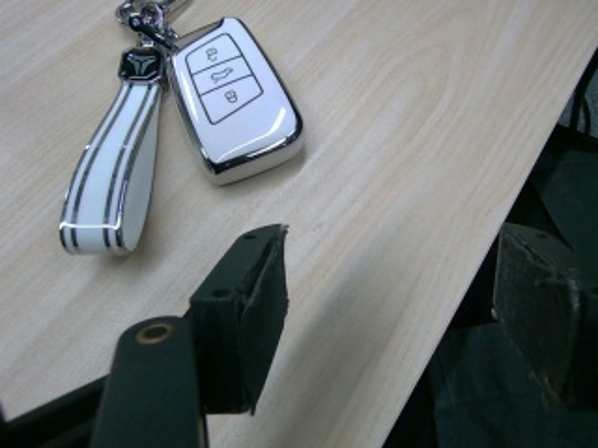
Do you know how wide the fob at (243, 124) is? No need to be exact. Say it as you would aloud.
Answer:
Thirty-eight millimetres.
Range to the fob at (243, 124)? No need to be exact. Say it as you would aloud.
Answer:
One hundred forty-six millimetres.
